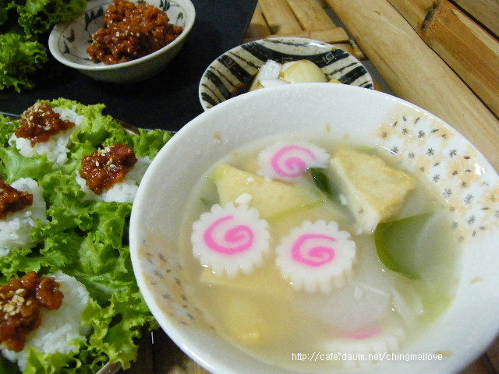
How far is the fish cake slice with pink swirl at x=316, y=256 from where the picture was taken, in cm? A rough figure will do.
25cm.
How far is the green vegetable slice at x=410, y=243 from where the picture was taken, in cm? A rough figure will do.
26cm.
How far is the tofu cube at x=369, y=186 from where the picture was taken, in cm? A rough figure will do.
27cm.
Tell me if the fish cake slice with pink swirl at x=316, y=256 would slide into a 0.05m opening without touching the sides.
Yes.
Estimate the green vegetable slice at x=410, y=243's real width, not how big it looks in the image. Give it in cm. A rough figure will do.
3cm.
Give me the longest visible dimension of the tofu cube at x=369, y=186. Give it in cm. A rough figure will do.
4cm.
